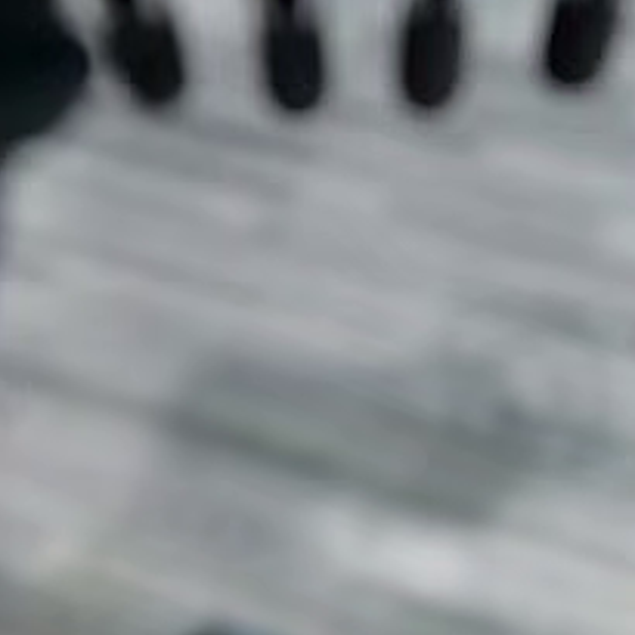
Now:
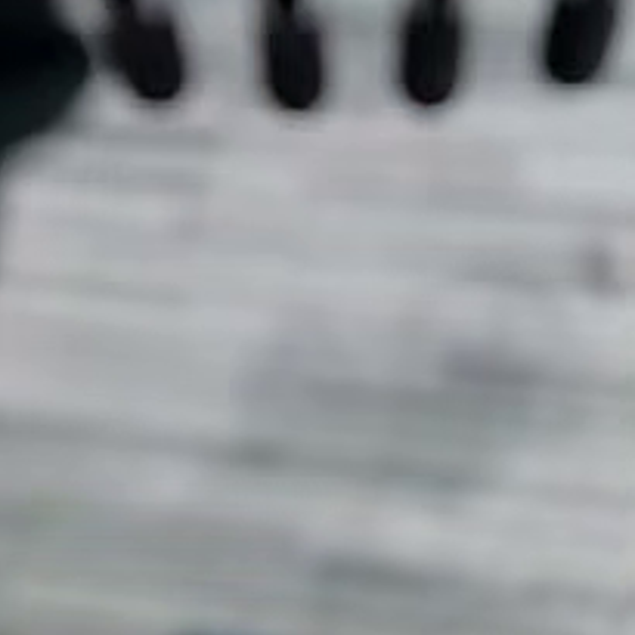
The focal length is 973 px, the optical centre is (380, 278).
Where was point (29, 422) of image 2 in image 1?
[99, 395]
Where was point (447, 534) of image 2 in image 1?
[476, 572]
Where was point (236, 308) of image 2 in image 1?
[309, 319]
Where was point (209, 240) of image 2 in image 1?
[293, 249]
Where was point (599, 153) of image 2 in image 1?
out of view
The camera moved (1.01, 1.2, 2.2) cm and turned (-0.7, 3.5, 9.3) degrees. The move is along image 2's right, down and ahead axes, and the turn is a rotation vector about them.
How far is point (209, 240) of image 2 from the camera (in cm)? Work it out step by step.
Match in image 1: (293, 249)
Lens distortion: small
Corrected for the turn = (293, 249) rotated by (0.7, -3.5, -9.3) degrees = (228, 256)
Parallax in x = 228 - 209 = 19 px
Pixels from centre = 228 - 380 = -152 px
Depth = (focal length * move right - pixels from centre * move ahead) / parallax = (973 * 1.01 - (-152) * 2.2) / 19 = (982.73 - (-334.4)) / 19 = 1317.13 / 19 = 69.3 cm
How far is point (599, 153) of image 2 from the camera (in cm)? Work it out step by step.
Match in image 1: out of view, so can't triangulate
Depth: about 69.2 cm
